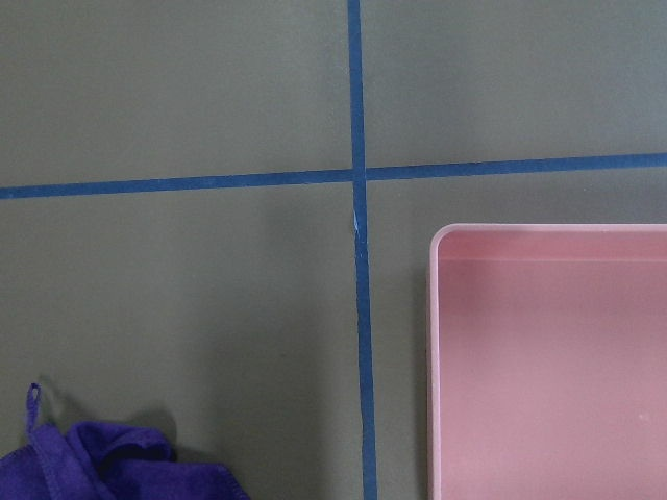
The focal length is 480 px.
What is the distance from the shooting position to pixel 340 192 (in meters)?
0.380

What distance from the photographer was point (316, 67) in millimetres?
392

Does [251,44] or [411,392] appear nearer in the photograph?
[411,392]

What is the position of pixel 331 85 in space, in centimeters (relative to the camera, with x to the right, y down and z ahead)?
(-0.2, -13.1, 38.9)

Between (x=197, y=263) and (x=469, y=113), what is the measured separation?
0.805ft

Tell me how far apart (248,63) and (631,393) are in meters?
0.387

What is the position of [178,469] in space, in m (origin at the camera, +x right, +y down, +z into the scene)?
(-0.114, 0.161, 0.350)

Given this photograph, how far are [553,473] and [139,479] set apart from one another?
0.979 feet

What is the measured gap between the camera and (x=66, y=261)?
0.392 meters

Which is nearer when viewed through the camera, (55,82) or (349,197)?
(349,197)

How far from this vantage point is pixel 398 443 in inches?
14.06

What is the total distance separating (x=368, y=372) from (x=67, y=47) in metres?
0.371

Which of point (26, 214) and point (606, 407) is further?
point (26, 214)

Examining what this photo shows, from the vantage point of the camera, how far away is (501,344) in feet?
1.171

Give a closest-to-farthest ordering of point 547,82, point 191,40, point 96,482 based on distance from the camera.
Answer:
point 96,482 → point 547,82 → point 191,40

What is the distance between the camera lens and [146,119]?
0.399m

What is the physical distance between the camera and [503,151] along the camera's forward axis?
37.4cm

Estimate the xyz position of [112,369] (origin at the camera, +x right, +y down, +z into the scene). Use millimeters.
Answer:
(-176, 95, 380)

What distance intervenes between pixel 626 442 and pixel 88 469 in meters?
0.386

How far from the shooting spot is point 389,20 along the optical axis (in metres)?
0.391

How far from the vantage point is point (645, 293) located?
35.3 centimetres

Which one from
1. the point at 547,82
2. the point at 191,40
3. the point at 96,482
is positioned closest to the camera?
the point at 96,482

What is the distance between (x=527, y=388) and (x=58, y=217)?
0.392 metres
